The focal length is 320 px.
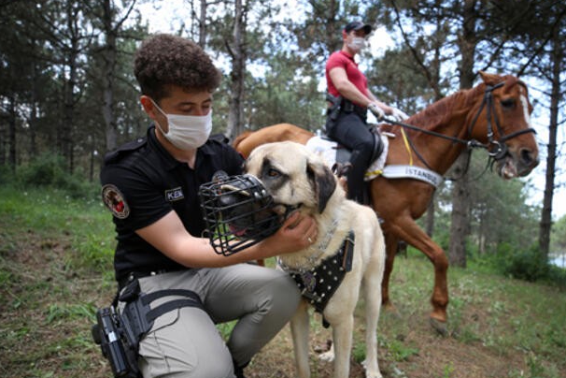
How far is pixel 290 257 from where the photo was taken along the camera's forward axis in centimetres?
221

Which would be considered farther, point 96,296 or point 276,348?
point 96,296

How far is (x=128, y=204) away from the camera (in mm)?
2026

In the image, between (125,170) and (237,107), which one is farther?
(237,107)

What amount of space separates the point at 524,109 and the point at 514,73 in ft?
18.7

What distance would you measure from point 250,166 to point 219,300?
3.26ft

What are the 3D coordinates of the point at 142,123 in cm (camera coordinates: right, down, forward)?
(-1250, -583, 2969)

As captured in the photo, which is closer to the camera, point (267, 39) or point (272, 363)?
point (272, 363)

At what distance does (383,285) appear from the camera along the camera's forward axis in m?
4.35

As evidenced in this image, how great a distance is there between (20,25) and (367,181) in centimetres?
1778

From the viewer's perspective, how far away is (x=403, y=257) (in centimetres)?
958

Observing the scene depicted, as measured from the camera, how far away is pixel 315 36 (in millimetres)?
10599

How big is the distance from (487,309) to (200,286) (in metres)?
5.07

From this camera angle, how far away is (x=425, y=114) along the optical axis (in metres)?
4.48

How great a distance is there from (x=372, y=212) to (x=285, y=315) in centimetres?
129

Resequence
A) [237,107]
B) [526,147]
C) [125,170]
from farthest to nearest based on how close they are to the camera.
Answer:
[237,107]
[526,147]
[125,170]

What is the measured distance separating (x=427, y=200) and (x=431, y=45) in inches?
190

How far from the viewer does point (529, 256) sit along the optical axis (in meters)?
8.99

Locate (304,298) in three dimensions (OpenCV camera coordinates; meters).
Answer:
(0.17, 0.80, 2.28)

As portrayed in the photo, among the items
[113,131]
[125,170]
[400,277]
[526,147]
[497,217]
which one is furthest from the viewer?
[497,217]

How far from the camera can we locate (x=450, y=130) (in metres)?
4.30

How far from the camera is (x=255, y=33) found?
1417 centimetres

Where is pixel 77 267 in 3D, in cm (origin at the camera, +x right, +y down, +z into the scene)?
(-280, 108, 448)
